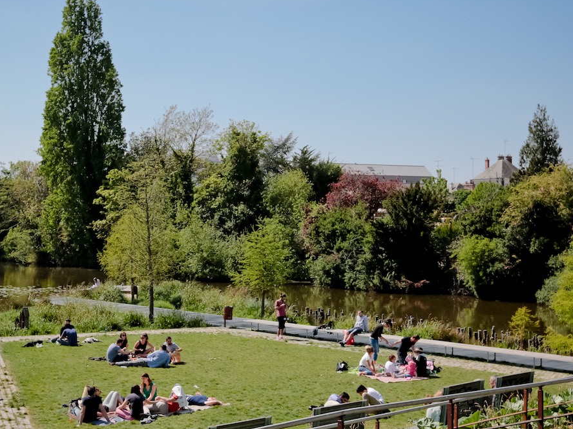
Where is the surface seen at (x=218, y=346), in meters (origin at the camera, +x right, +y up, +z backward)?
(-2.15, -4.18, -22.81)

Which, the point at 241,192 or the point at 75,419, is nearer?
the point at 75,419

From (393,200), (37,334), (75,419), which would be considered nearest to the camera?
(75,419)

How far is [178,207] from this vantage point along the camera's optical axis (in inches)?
2192

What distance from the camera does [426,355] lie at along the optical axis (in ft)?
69.1

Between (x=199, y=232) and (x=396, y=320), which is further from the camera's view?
(x=199, y=232)

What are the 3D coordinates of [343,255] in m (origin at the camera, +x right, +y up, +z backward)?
(3.86, -2.79, -49.69)

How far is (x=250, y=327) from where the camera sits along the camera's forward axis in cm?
2682

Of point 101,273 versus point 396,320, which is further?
point 101,273

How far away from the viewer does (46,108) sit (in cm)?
5848

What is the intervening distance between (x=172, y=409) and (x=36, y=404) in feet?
9.98

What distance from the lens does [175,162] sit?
59.9m

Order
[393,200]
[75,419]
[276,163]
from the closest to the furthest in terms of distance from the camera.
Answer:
[75,419], [393,200], [276,163]

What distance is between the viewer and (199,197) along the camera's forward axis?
2227 inches

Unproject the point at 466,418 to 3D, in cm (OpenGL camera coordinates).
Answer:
(254, -289, -1027)

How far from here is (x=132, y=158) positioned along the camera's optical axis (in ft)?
201

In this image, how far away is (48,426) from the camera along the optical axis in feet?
44.4

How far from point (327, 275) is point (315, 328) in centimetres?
2501

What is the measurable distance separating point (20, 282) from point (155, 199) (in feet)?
70.6

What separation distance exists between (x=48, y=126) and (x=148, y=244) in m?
32.3

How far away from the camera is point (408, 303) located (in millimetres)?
42872

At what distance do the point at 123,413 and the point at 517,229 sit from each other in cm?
3452

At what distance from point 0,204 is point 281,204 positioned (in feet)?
95.4
